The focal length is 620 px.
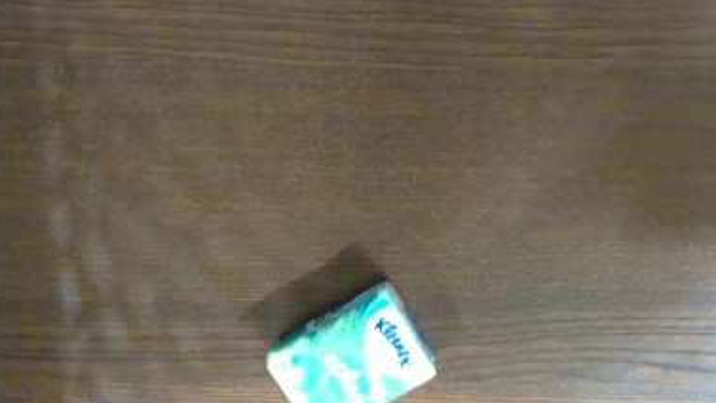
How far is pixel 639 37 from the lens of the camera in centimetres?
30.8

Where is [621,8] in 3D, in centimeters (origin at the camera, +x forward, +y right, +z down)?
(30.8, 13.6, -9.9)

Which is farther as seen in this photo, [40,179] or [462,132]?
[40,179]

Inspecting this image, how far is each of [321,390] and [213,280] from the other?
86 mm

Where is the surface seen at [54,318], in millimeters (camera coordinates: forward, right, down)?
(358, -168, 66)

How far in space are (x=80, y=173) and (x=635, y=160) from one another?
29.8cm

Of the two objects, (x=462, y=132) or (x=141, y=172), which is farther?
(x=141, y=172)

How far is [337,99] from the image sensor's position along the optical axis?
1.079ft

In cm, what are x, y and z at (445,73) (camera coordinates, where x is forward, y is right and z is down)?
(32.1, 4.6, -6.7)

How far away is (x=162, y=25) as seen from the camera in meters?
0.336

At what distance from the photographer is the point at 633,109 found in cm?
31.2

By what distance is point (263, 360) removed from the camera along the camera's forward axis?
1.140ft

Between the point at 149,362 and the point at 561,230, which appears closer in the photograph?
the point at 561,230

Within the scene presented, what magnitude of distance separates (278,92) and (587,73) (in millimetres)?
162

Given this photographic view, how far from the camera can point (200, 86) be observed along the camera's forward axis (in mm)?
336

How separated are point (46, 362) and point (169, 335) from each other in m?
0.073

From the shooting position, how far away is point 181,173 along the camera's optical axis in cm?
34.2

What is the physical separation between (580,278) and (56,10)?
31.2cm

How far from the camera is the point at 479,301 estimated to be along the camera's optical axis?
33.1 centimetres

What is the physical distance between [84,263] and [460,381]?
218 mm

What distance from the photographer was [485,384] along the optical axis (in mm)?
335
